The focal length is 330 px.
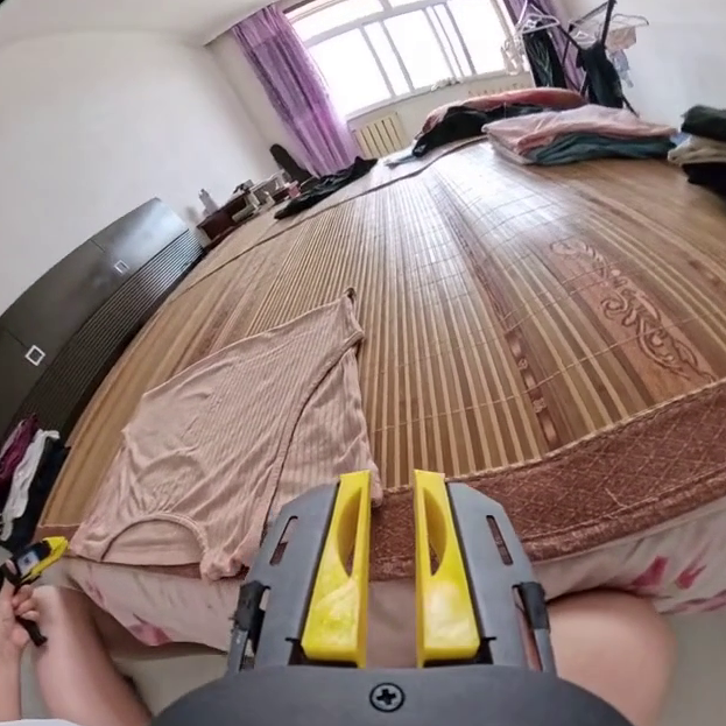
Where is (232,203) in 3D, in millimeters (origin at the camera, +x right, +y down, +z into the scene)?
(-1050, -1313, 2443)

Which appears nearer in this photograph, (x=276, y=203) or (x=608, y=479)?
(x=608, y=479)

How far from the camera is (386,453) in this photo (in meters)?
0.284

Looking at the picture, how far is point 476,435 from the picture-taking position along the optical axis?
0.834 ft

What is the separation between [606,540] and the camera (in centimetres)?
14.1

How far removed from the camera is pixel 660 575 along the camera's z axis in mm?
130

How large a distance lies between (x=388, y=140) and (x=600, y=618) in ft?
14.890

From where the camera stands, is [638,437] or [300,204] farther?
[300,204]

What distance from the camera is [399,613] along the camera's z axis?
189 millimetres

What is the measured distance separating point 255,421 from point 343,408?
0.460ft

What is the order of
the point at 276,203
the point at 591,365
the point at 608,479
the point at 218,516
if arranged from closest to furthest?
the point at 608,479 → the point at 591,365 → the point at 218,516 → the point at 276,203

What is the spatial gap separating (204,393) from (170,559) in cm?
29.8

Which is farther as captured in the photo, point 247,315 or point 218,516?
point 247,315

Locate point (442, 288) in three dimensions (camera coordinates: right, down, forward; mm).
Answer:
(105, -104, 437)

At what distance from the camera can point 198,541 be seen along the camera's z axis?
0.308 metres

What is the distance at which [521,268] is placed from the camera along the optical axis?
1.205 feet

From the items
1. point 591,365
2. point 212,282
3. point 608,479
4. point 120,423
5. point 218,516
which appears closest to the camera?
point 608,479

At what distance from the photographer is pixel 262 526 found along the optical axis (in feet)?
0.916

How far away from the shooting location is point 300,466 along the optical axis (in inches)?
12.73

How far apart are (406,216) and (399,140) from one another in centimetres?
374.7

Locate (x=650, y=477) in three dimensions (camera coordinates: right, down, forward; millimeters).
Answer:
(176, 61, 142)

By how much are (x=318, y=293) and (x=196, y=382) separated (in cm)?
28.9

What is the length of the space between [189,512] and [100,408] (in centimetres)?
91.1
